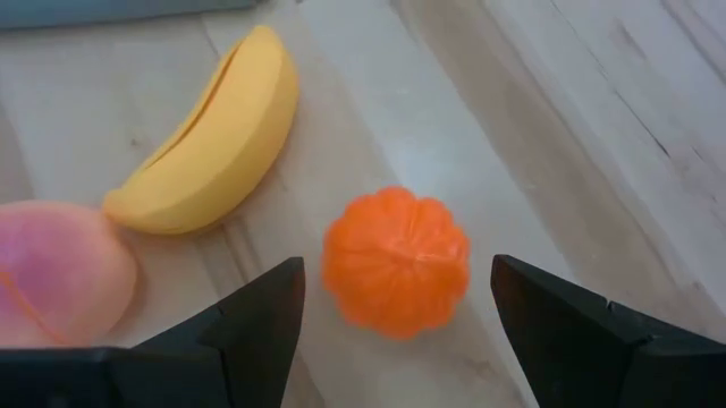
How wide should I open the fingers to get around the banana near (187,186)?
roughly 3.3 centimetres

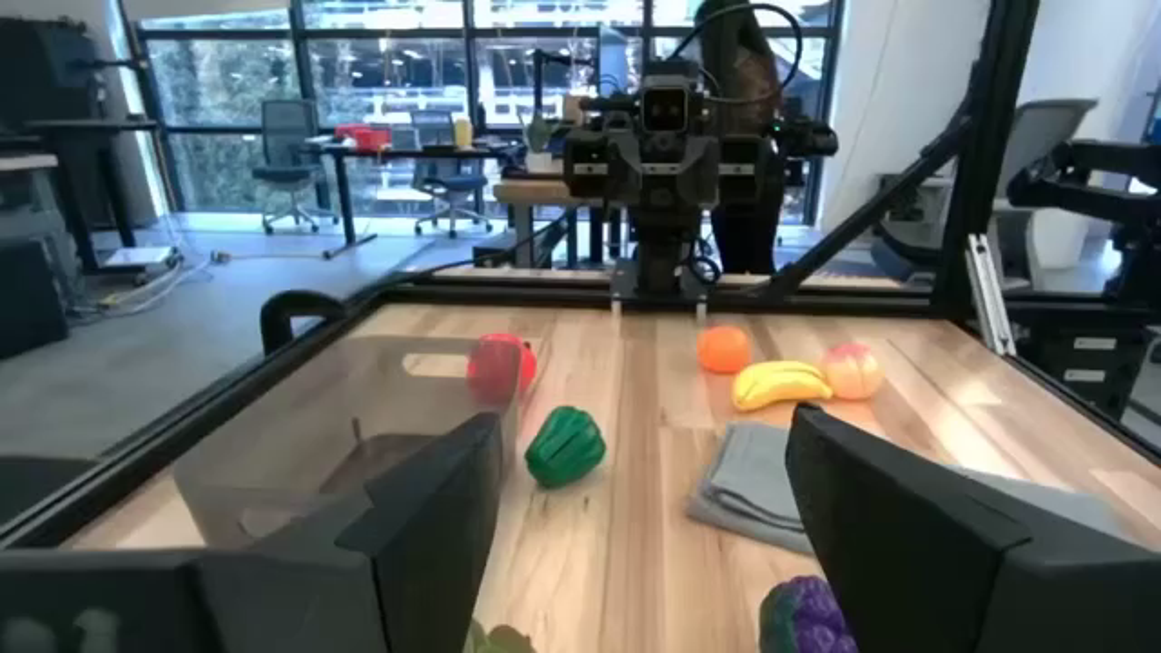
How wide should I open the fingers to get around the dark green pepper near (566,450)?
roughly 5.3 centimetres

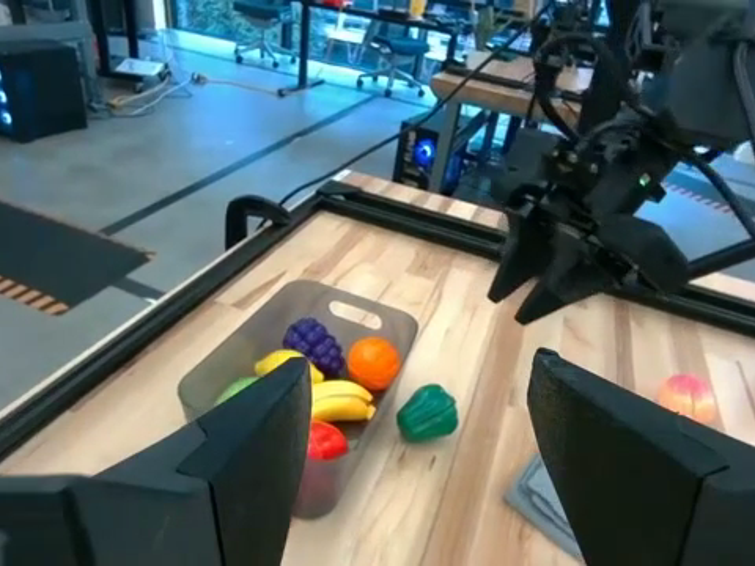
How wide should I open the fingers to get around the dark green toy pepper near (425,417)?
roughly 5.4 centimetres

